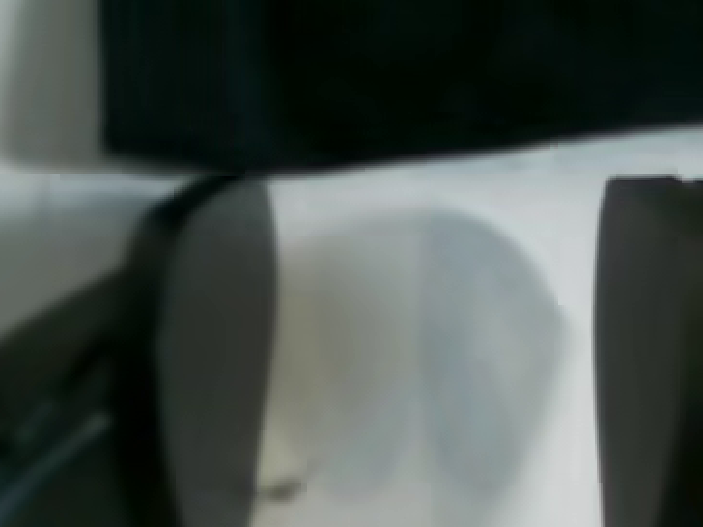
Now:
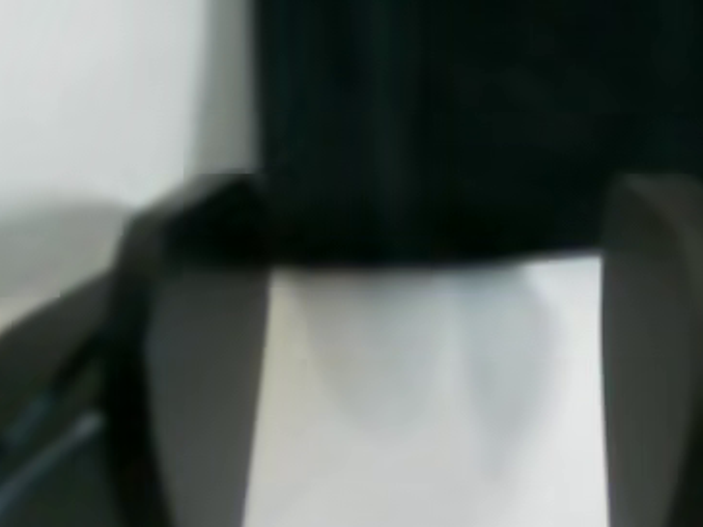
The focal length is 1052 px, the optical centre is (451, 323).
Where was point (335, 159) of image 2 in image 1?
[179, 53]
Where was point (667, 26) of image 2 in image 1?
out of view
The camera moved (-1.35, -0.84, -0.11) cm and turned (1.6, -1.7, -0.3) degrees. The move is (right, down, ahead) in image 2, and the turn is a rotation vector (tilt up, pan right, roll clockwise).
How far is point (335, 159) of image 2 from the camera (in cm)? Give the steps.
Same point in image 1: (179, 53)
Lens distortion: small
With the camera's turn undone = (179, 53) rotated by (-1.6, 1.7, 0.3) degrees = (215, 85)
Shift in x = 215 - 335 = -120 px
Pixels from centre = 215 - 451 = -236 px
Depth = (focal length · move right - pixels from centre · move ahead) / shift = (1052 · (-1.35) - (-236) · (-0.11)) / (-120) = (-1420.2 - 25.96) / (-120) = -1446.16 / (-120) = 12.1 cm
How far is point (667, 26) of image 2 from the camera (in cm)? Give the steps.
Same point in image 1: out of view, so can't triangulate
Estimated depth ≈ 12.7 cm
